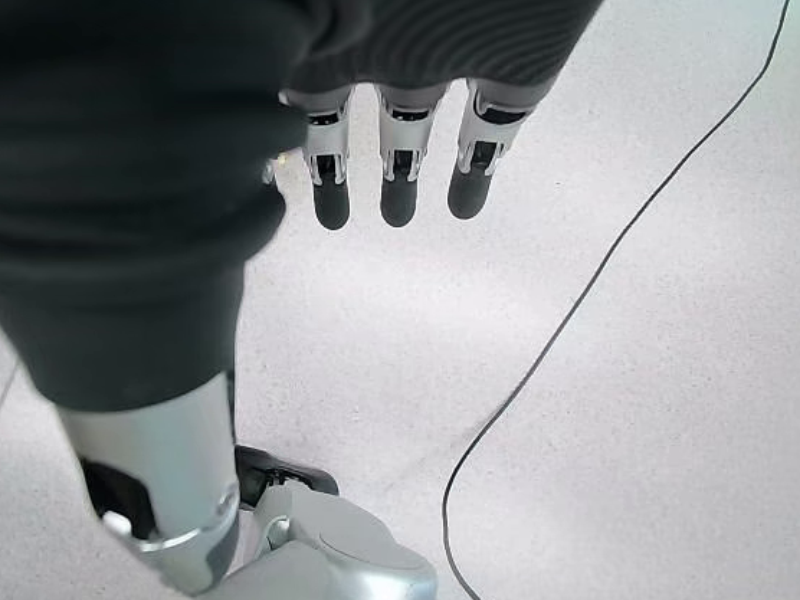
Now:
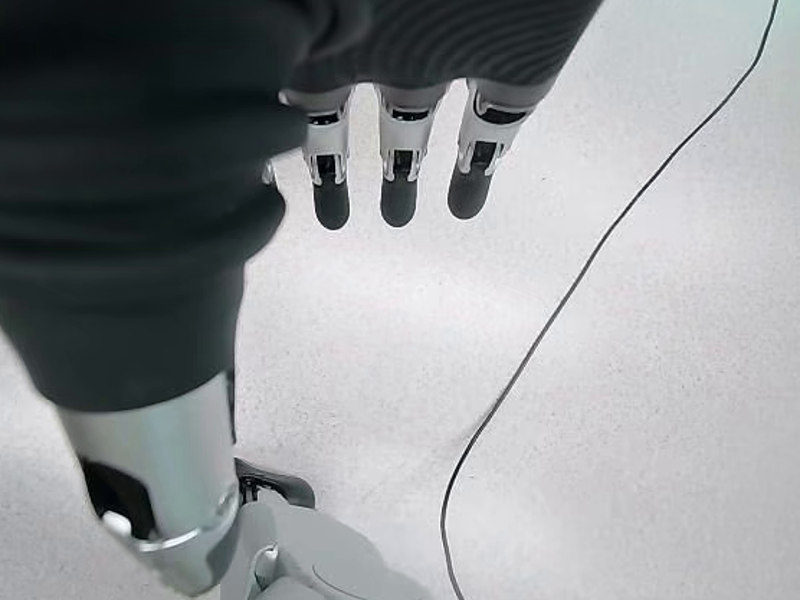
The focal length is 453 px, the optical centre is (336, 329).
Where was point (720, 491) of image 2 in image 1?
[729, 487]
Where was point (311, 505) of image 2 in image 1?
[334, 494]
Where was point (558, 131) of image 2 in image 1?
[573, 137]
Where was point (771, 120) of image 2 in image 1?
[781, 126]
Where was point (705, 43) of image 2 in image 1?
[716, 51]
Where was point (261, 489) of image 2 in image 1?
[288, 480]
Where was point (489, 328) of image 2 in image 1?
[506, 328]
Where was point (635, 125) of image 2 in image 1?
[647, 131]
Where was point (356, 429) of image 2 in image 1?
[377, 424]
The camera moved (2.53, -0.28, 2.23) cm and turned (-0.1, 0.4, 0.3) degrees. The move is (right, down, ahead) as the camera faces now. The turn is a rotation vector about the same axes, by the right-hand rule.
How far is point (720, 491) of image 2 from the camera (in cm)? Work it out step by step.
Match in image 1: (729, 487)
Lens distortion: small
Without the rotation = (729, 487) rotated by (0.1, -0.4, -0.3) degrees = (724, 483)
Shift in y = 483 - 491 = -8 px, too small to triangulate
Depth by eye ≈ 64.6 cm
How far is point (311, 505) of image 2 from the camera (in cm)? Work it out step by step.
Match in image 1: (334, 494)
Lens distortion: small
Without the rotation = (334, 494) rotated by (0.1, -0.4, -0.3) degrees = (332, 493)
Shift in x = 332 - 311 = 21 px
Pixels from centre = 332 - 336 = -4 px
Depth = (focal length * move right - pixels from centre * move ahead) / shift = (453 * 2.53 - (-4) * 2.23) / 21 = (1146.09 - (-8.92)) / 21 = 1155.01 / 21 = 55.0 cm
